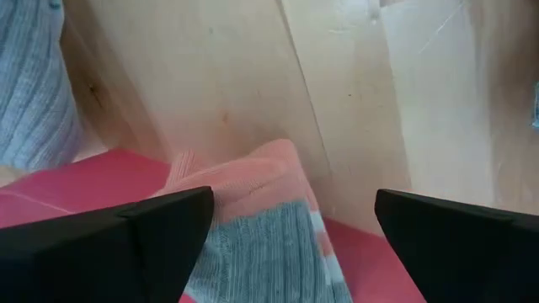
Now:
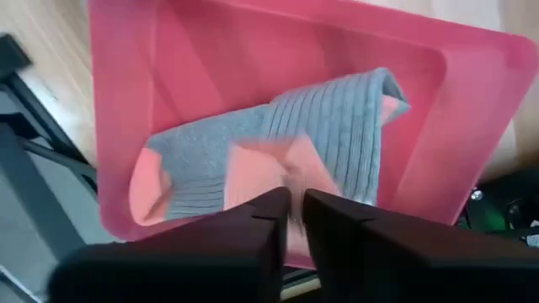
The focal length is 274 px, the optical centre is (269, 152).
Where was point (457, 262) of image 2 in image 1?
on the gripper
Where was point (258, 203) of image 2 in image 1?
on the gripper
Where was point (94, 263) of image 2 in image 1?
on the gripper
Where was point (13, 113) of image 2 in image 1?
out of view
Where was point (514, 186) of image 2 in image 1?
out of view
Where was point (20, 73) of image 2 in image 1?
out of view
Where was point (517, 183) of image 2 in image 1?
out of view
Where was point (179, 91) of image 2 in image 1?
hidden
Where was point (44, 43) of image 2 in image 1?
out of view
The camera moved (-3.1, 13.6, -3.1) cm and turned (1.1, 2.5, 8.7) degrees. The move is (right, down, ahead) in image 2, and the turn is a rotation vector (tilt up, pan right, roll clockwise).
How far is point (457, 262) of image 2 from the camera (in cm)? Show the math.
Same point in image 1: it moves with the camera, so can't triangulate
Depth ≈ 3.6 cm
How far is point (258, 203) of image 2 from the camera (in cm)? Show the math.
Same point in image 1: it moves with the camera, so can't triangulate
Depth ≈ 7.7 cm
